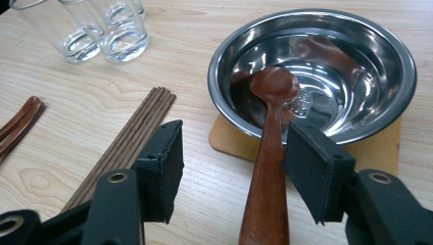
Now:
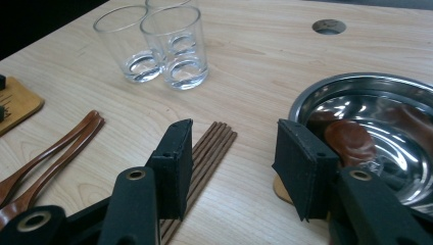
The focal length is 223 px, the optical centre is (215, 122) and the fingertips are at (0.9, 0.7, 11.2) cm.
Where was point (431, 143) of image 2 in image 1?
[345, 65]
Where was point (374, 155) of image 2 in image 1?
[302, 93]
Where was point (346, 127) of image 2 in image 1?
[271, 74]
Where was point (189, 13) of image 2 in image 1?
out of view
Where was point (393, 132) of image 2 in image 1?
[313, 65]
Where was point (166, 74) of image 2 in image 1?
[105, 48]
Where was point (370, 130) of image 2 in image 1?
[293, 70]
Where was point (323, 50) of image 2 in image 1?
[264, 1]
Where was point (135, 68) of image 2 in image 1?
[74, 47]
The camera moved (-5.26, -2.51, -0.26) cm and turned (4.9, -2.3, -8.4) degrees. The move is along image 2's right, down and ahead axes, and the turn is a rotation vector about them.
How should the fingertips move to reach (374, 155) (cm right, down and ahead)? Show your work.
Same point in image 1: (302, 93)
Lens distortion: small
Without the rotation = (302, 93) rotated by (-4.9, 2.3, 8.4) degrees = (314, 126)
Parallax in x = 314 - 374 = -60 px
Pixels from centre = 314 - 215 = 99 px
Depth = (focal length * move right - pixels from centre * move ahead) / parallax = (223 * (-5.26) - 99 * (-0.26)) / (-60) = (-1172.98 - (-25.74)) / (-60) = -1147.24 / (-60) = 19.1 cm
Right of the camera ~ 13.8 cm
Down from the camera ~ 2.9 cm
From the fingertips = (right, down, depth) - fingertips = (13.8, 2.9, 19.1) - (0.9, 0.7, 11.2) = (12.9, 2.2, 7.9) cm
If I closed now, would that point be between the fingertips? no
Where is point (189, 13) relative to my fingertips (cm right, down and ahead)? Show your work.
Same point in image 1: out of view, so can't triangulate
Depth by eye ~ 27.9 cm
Right of the camera = (x - centre x) * depth / focal length = (189 - 215) * 27.9 / 223 = -3.3 cm
Down from the camera = (y - centre y) * depth / focal length = (13 - 122) * 27.9 / 223 = -13.6 cm
From the fingertips = (right, down, depth) - fingertips = (-3.3, -13.6, 27.9) - (0.9, 0.7, 11.2) = (-4.2, -14.3, 16.7) cm
If I closed now, would that point be between the fingertips? no
